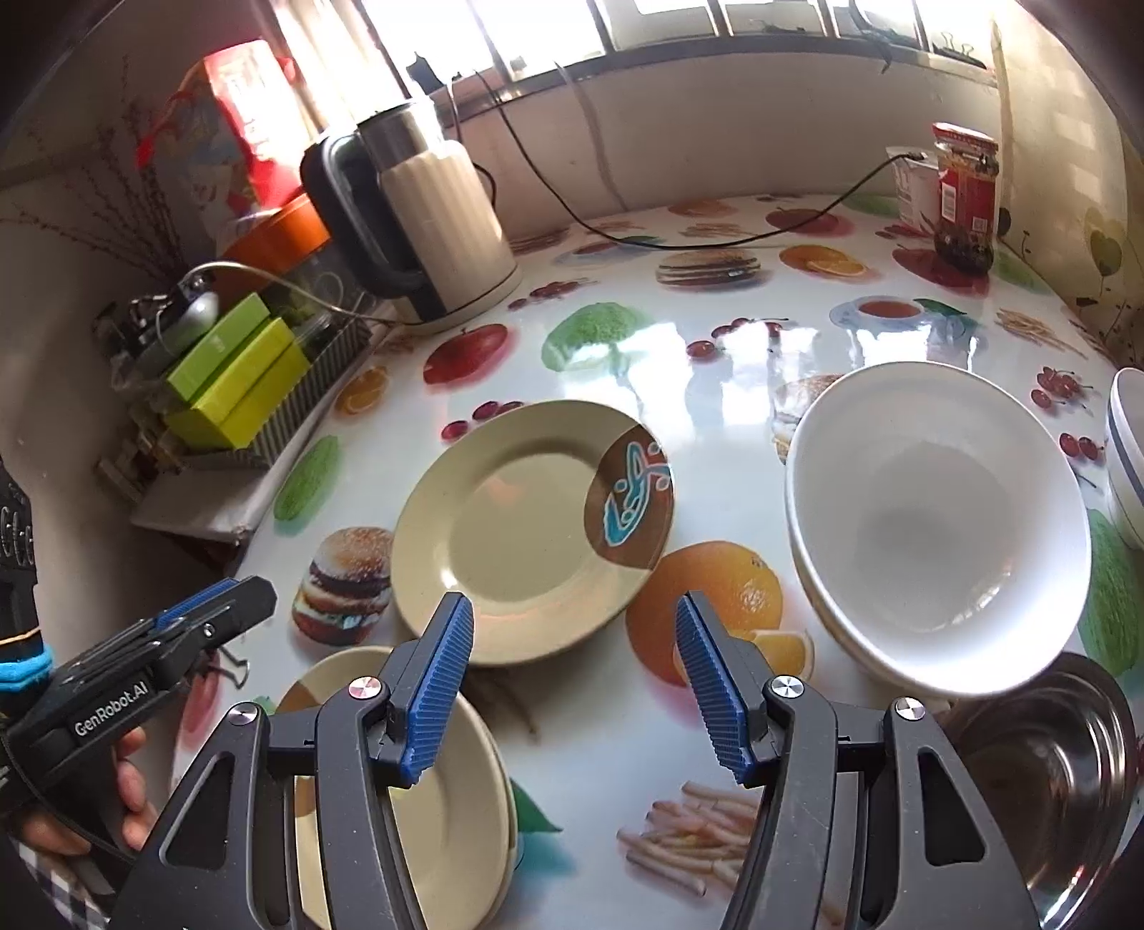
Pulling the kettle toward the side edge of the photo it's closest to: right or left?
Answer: Left.
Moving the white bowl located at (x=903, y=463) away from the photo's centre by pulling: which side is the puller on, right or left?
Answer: Right.
